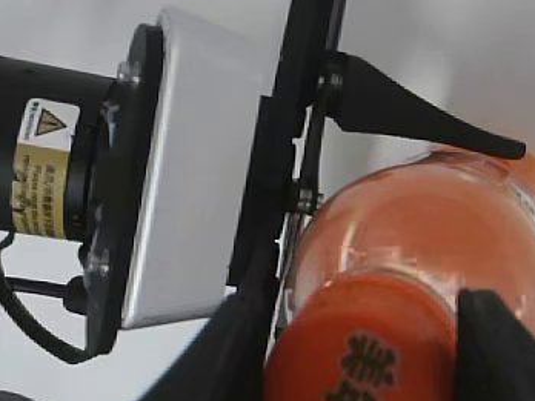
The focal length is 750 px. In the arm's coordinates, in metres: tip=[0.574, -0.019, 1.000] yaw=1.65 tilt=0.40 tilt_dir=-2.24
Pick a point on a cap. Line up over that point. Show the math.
Cap: at (360, 383)
Where the gripper would land: (363, 351)
Gap right in the picture ~ 0.003 m
Gap up in the picture ~ -0.001 m
Picture right, in the arm's axes = (cos(yaw), sin(yaw)) = (cos(1.65), sin(1.65)) = (-0.079, 0.997)
Picture up, in the arm's axes = (-sin(yaw), cos(yaw)) = (-0.997, -0.079)
Move = gap right * picture right + gap up * picture up = 0.003 * (-0.079, 0.997) + (-0.001) * (-0.997, -0.079) = (0.001, 0.003) m
Goal = tip + move = (0.574, -0.019) + (0.001, 0.003) = (0.575, -0.016) m
Distance to move = sqrt(0.001**2 + 0.003**2) = 0.003 m
Lined up already (within 0.02 m)? 0.003 < 0.02, so yes
